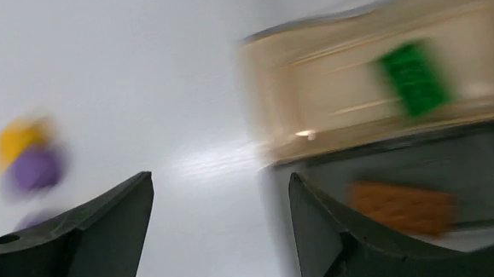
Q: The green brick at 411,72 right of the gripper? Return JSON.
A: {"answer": true}
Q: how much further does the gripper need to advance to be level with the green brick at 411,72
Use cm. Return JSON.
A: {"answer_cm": 10.0}
